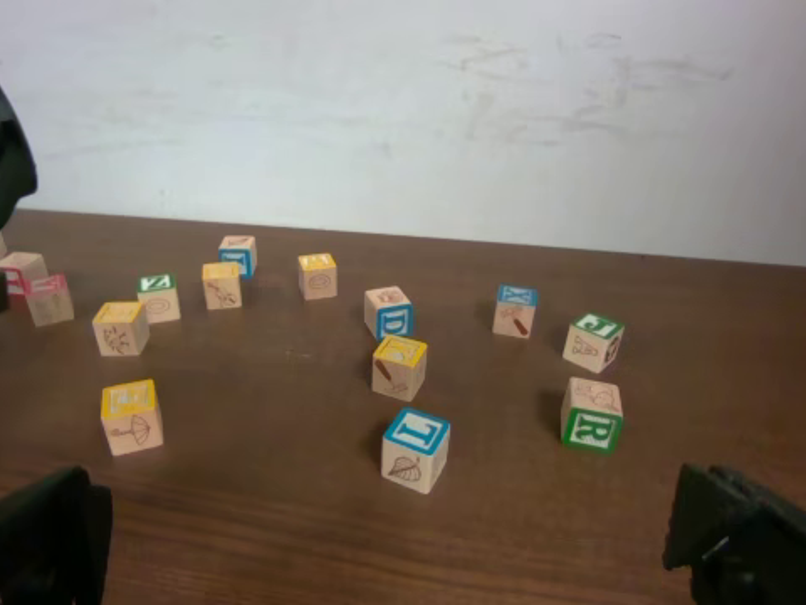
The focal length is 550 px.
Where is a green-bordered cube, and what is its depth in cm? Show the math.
Pixel: (591, 412)
Edges: (586, 447), (598, 382)
Apparent size = sqrt((598 - 586)**2 + (447 - 382)**2) = 66 px
Actual size ~ 4.2 cm
Depth = focal length * actual size / apparent size = 550 * 4.2 / 66 = 35.0 cm
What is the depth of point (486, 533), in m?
0.29
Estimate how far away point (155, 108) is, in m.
0.60
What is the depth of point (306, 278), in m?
0.49
